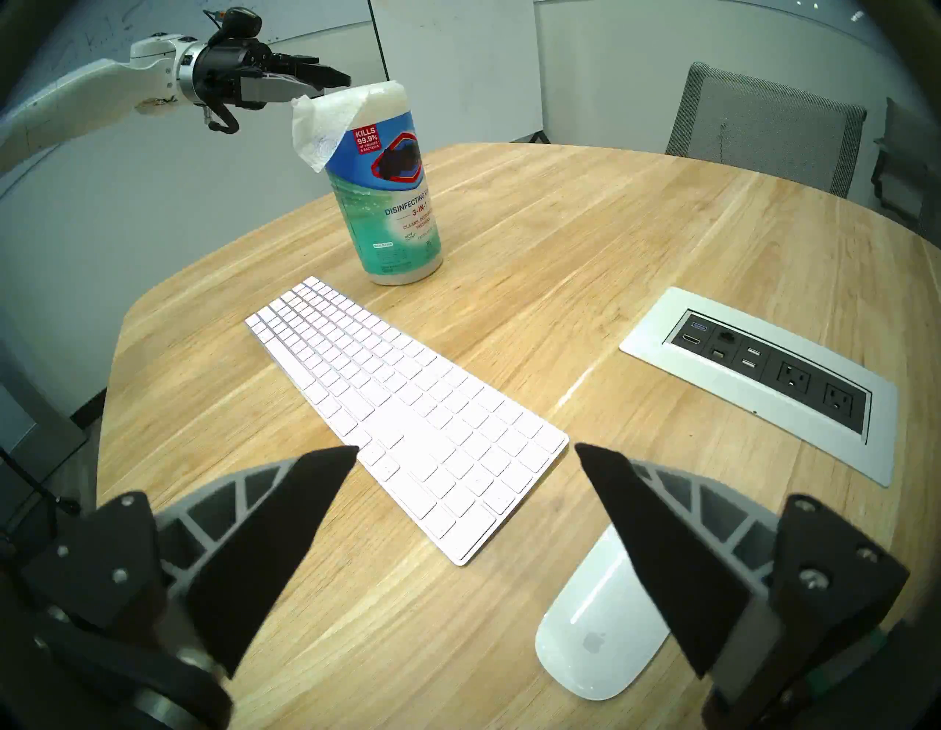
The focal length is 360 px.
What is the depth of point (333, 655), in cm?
18.0
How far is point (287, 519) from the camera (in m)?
0.079
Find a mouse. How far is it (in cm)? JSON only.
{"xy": [603, 629], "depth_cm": 16.2}
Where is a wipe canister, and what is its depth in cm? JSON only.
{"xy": [357, 133], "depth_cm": 32.5}
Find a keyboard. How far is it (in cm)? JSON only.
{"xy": [452, 449], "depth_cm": 26.3}
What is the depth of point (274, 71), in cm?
36.6
